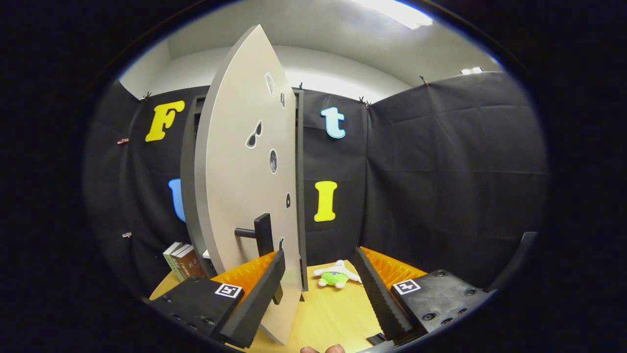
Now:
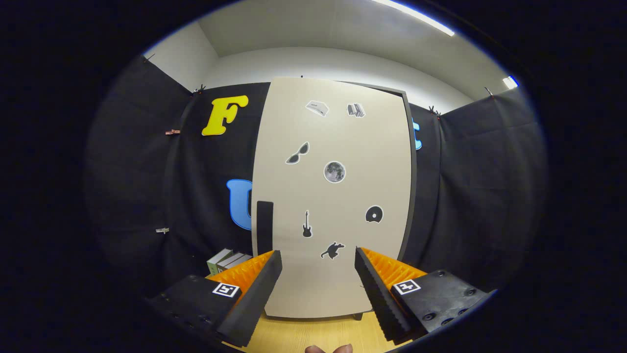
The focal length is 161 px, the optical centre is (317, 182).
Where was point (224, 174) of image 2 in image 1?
[166, 176]
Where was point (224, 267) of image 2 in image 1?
[176, 256]
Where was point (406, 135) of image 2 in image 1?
[292, 131]
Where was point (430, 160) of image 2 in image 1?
[354, 146]
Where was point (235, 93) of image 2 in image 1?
[174, 98]
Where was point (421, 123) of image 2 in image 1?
[346, 113]
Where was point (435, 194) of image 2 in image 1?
[362, 178]
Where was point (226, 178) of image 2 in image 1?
[168, 179]
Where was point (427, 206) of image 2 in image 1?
[354, 190]
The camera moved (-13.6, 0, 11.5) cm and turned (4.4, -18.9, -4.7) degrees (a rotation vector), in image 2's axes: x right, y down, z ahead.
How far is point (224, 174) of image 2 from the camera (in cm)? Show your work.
Same point in image 1: (166, 176)
Lens distortion: too large to triangulate
Depth ≈ 71.0 cm
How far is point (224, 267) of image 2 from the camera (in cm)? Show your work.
Same point in image 1: (176, 256)
Lens distortion: too large to triangulate
Depth ≈ 40.0 cm
